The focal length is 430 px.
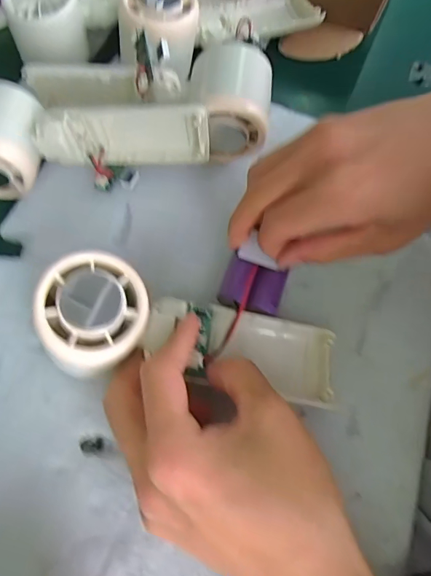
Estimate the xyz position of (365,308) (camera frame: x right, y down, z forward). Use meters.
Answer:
(0.089, 0.011, 0.275)

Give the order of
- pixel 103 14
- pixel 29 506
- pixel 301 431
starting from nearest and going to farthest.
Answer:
pixel 301 431
pixel 29 506
pixel 103 14

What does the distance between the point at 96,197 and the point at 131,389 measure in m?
0.14

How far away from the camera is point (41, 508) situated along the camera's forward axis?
0.22 meters

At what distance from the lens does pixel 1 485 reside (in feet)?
0.71

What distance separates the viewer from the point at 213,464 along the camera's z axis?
17.4 centimetres

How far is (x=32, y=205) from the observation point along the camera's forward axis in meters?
0.27

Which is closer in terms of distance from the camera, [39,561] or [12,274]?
[39,561]

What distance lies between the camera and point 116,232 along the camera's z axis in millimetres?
278

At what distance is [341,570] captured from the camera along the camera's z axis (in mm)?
173

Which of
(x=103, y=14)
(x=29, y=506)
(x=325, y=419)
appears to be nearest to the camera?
(x=29, y=506)

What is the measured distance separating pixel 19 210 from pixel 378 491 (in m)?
0.27

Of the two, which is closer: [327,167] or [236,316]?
[327,167]

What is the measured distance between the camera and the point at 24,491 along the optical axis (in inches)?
8.56

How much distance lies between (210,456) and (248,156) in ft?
0.65

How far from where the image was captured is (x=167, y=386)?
0.19m

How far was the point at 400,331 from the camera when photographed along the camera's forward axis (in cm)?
27.5

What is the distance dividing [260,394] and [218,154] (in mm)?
173

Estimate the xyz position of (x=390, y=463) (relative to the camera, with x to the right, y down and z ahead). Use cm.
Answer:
(9.1, 9.2, 24.9)

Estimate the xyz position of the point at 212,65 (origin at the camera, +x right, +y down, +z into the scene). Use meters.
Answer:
(-0.003, -0.151, 0.283)

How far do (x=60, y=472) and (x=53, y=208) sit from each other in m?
0.16

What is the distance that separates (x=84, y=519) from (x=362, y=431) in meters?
0.15

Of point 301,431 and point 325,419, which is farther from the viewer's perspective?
point 325,419
